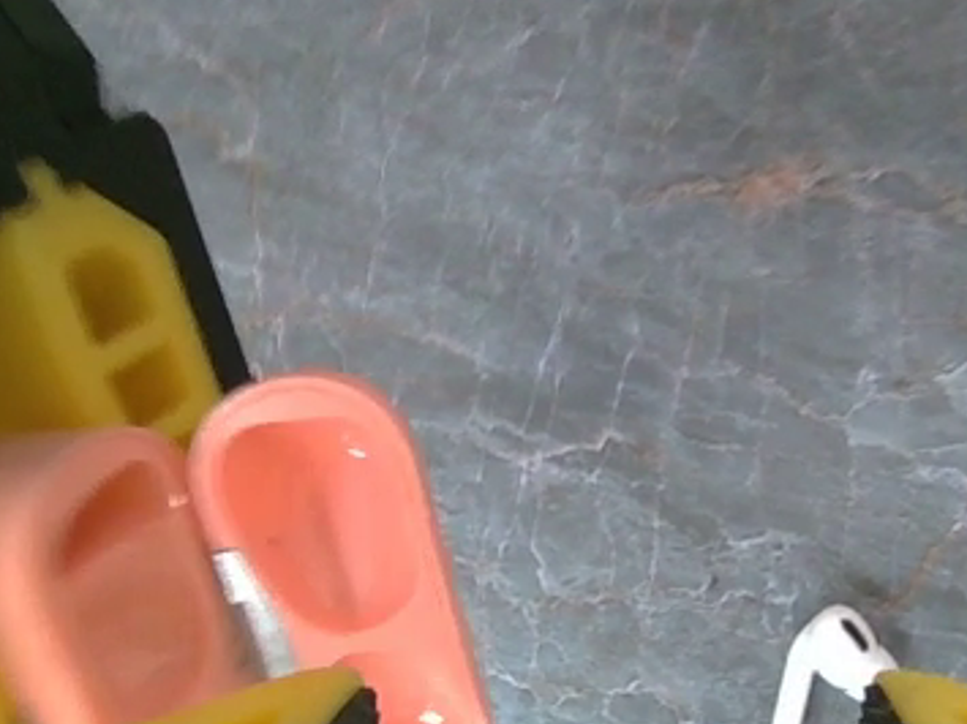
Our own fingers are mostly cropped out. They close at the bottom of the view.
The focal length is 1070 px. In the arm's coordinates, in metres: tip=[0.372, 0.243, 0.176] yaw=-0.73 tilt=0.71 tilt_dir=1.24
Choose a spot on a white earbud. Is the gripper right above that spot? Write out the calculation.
White earbud: pixel (837, 649)
Going straight down, the gripper lands at: (836, 607)
Error right in the picture ≈ 0.000 m
Error up in the picture ≈ -0.009 m
Picture right, in the arm's axes = (cos(yaw), sin(yaw)) = (cos(-0.73), sin(-0.73)) = (0.745, -0.667)
Picture up, in the arm's axes = (-sin(yaw), cos(yaw)) = (0.667, 0.745)
Move = error right × picture right + error up × picture up = 0.000 × (0.745, -0.667) + (-0.009) × (0.667, 0.745) = (-0.006, -0.007) m
Goal = tip + move = (0.372, 0.243) + (-0.006, -0.007) = (0.366, 0.236) m
Length of the move = √((-0.006)² + (-0.007)²) = 0.009 m
Lined up (within 0.02 m)? 0.009 < 0.02, so yes
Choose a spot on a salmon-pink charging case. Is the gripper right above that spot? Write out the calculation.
Salmon-pink charging case: pixel (306, 472)
Going straight down, the gripper lands at: (836, 607)
Error right in the picture ≈ -0.033 m
Error up in the picture ≈ 0.022 m
Picture right, in the arm's axes = (cos(yaw), sin(yaw)) = (cos(-0.73), sin(-0.73)) = (0.745, -0.667)
Picture up, in the arm's axes = (-sin(yaw), cos(yaw)) = (0.667, 0.745)
Move = error right × picture right + error up × picture up = -0.033 × (0.745, -0.667) + 0.022 × (0.667, 0.745) = (-0.010, 0.038) m
Goal = tip + move = (0.372, 0.243) + (-0.010, 0.038) = (0.362, 0.281) m
Length of the move = √((-0.010)² + 0.038²) = 0.039 m
Lined up (within 0.02 m)? 0.039 ≥ 0.02, so no
